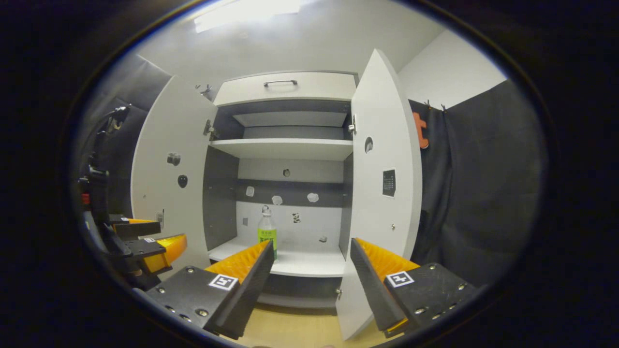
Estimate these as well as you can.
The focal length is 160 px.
Can you tell how far the spot at (262,107) is from the camera? [millimeters] Roughly is fine. Answer in JSON.
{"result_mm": 482}

Can you tell how far the spot at (192,219) is from the camera? [millimeters] Roughly is fine. Answer in JSON.
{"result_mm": 342}

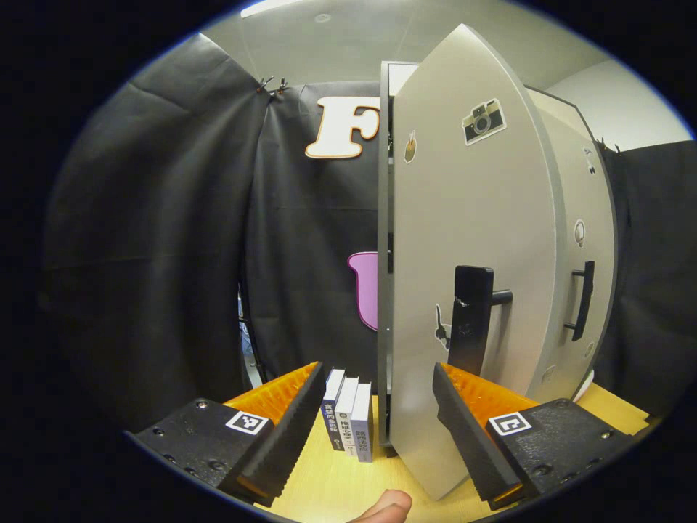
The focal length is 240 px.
Can you tell how far the spot at (249,380) is from the camera? [millimeters] Roughly is fine. Answer in JSON.
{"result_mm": 664}

Can you tell how far the spot at (253,204) is from the camera? [millimeters] Roughly is fine. Answer in JSON.
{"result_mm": 643}

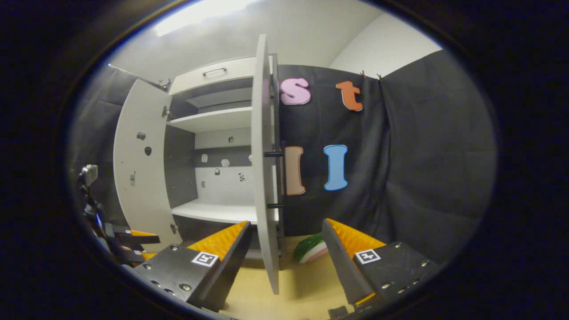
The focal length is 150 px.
Can you tell how far the spot at (373,203) is from the camera? [millimeters] Roughly is fine. Answer in JSON.
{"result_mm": 883}

Can you tell how far the spot at (310,200) is from the camera? [millimeters] Roughly is fine. Answer in JSON.
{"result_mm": 855}

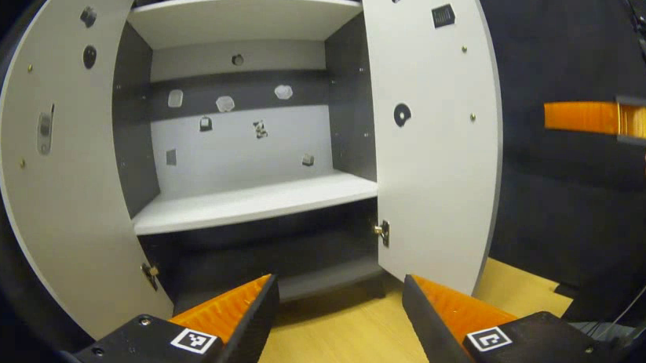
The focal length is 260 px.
Can you tell how far the spot at (154,193) is from the camera? [millimeters] Roughly is fine. Answer in JSON.
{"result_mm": 509}

Can you tell how far the spot at (454,299) is from the camera? [millimeters] Roughly is fine. Answer in JSON.
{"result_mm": 105}

